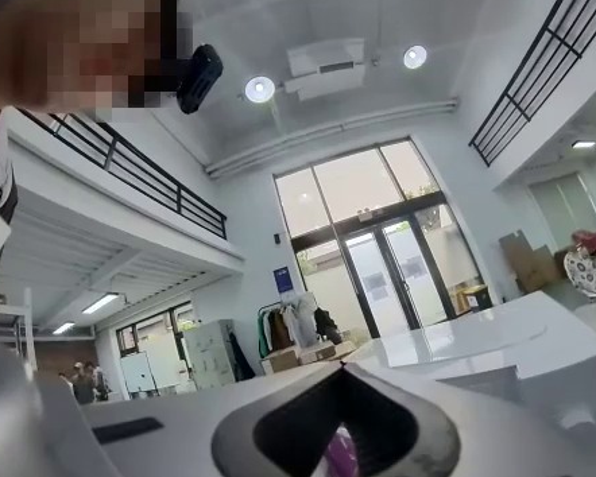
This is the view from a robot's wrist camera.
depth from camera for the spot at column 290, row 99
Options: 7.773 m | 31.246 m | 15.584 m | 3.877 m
3.877 m
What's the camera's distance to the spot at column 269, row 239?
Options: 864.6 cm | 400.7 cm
400.7 cm
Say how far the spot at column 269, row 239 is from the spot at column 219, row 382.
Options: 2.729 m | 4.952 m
2.729 m
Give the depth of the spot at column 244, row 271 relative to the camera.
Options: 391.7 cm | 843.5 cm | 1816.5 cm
391.7 cm
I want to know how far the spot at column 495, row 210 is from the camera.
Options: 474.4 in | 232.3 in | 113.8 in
113.8 in
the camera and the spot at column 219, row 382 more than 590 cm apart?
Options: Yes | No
No
